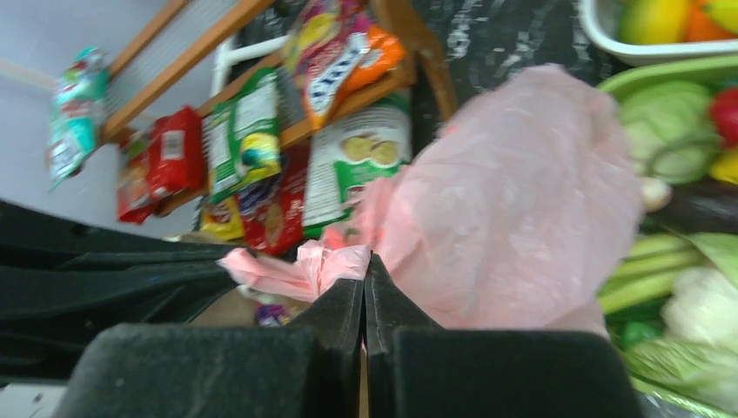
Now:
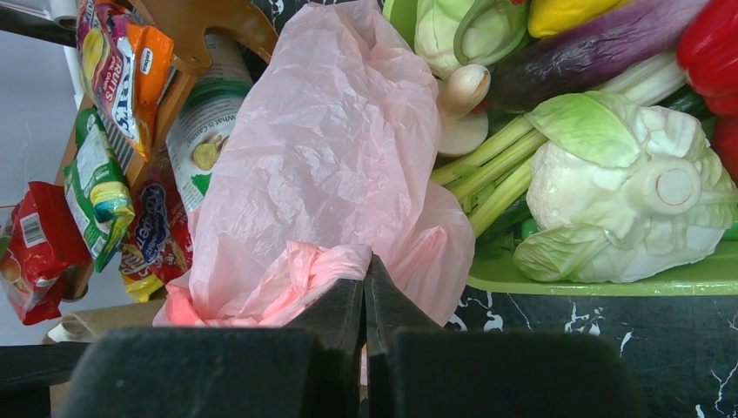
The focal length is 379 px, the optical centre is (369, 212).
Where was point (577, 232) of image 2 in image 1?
[715, 353]
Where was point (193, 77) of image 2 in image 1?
[398, 86]
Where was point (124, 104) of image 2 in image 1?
[329, 82]
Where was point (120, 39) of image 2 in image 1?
[357, 33]
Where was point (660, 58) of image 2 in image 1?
out of view
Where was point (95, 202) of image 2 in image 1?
[247, 147]
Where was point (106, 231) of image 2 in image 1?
[242, 174]
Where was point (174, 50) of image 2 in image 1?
[402, 61]
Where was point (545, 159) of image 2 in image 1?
[703, 281]
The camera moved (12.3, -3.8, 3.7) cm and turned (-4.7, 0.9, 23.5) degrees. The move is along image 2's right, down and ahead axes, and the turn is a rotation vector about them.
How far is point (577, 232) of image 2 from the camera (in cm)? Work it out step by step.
Match in image 1: (715, 353)
Lens distortion: small
Corrected for the turn = (715, 353) rotated by (4.7, -0.9, -23.5) degrees = (721, 175)
Disparity in x = 721 - 577 = 144 px
Pixels from centre = 721 - 369 = 352 px
Depth = (focal length * move right - pixels from centre * move ahead) / disparity = (379 * 12.3 - 352 * 3.7) / 144 = (4661.7 - 1302.4) / 144 = 3359.3 / 144 = 23.3 cm
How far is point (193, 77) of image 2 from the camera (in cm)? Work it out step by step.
Match in image 1: (398, 86)
Lens distortion: small
Corrected for the turn = (398, 86) rotated by (4.7, -0.9, -23.5) degrees = (332, 51)
Disparity in x = 332 - 193 = 139 px
Pixels from centre = 332 - 369 = -37 px
Depth = (focal length * move right - pixels from centre * move ahead) / disparity = (379 * 12.3 - (-37) * 3.7) / 139 = (4661.7 - (-136.9)) / 139 = 4798.6 / 139 = 34.5 cm
